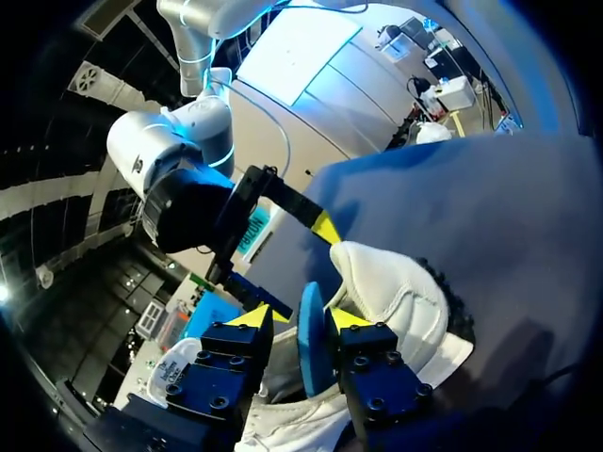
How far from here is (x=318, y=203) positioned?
0.61 metres

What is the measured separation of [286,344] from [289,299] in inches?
10.37

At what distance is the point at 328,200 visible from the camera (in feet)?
1.85

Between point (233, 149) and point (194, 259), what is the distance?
249.3 centimetres

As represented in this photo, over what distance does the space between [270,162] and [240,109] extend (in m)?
0.66

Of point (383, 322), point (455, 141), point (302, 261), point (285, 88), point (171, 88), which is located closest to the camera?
point (383, 322)

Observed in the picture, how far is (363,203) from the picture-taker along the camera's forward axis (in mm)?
374

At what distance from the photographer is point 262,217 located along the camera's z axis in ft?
5.63

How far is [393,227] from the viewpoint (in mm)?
260

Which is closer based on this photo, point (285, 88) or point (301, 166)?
point (285, 88)

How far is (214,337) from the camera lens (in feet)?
0.23

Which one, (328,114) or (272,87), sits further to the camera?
(328,114)

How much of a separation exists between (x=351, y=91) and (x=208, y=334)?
2.44 m

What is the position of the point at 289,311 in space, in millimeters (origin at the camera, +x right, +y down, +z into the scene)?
(-11, 84, 195)

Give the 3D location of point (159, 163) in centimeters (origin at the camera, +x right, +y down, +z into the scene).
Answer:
(-14.8, -7.1, 16.3)

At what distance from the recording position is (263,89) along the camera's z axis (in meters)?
1.51

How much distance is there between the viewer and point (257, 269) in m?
0.79

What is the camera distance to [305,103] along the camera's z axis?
176.8 centimetres

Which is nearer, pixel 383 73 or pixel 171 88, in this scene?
pixel 383 73

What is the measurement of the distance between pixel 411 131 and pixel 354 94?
77.7 cm

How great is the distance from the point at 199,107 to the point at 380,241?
1.139ft

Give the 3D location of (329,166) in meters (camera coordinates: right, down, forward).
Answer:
(0.121, -0.267, 0.790)

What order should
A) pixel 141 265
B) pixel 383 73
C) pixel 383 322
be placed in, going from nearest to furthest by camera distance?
pixel 383 322
pixel 383 73
pixel 141 265
